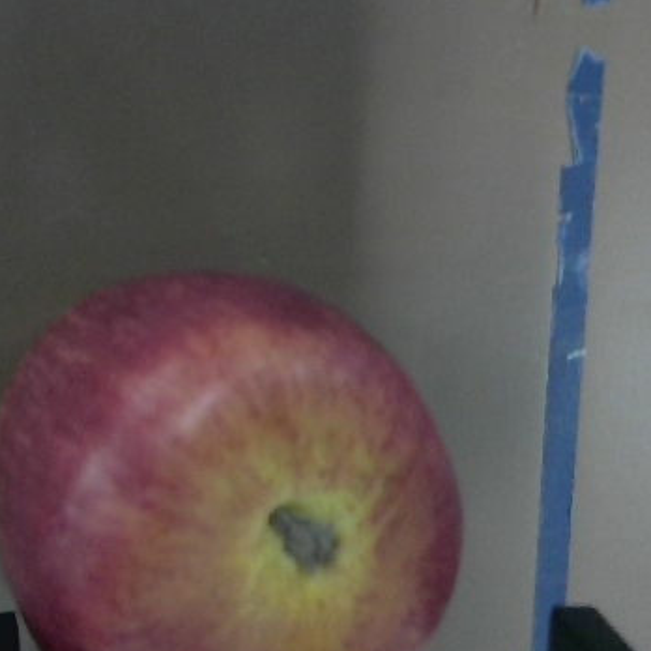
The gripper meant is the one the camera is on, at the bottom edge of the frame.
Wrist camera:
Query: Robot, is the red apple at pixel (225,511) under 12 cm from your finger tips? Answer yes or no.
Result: Yes.
